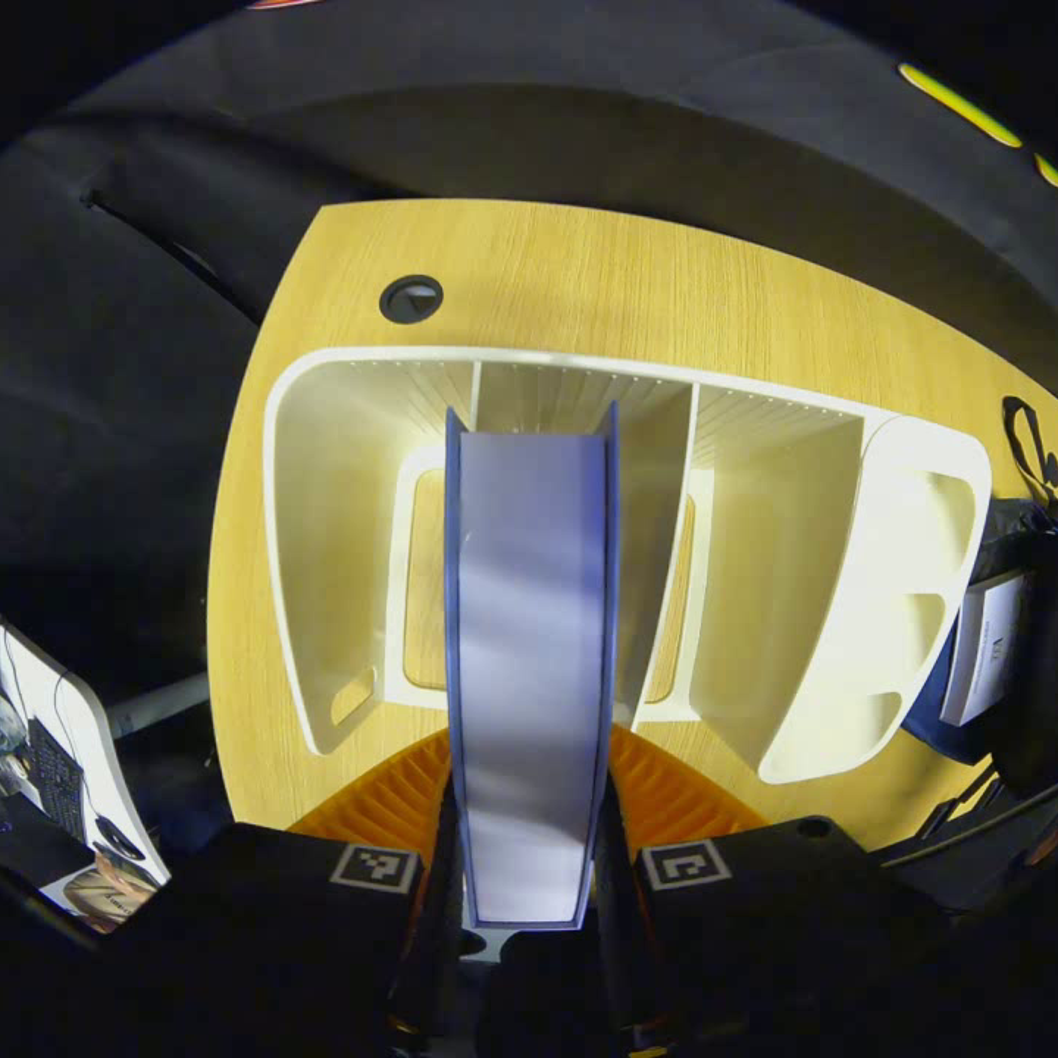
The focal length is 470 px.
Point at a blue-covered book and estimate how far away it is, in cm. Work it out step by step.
Location: (529, 647)
Endpoints: (445, 669), (614, 671)
Size in pixels = sqrt((614 - 445)**2 + (671 - 669)**2) = 169 px
True size ~ 3.9 cm
Distance from the camera = focal length * true size / size in pixels = 470 * 3.9 / 169 = 10.8 cm
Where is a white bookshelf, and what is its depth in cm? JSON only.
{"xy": [847, 588], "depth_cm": 18.1}
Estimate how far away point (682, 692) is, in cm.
35.2
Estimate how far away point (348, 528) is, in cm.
26.2
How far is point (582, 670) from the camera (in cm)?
10.5
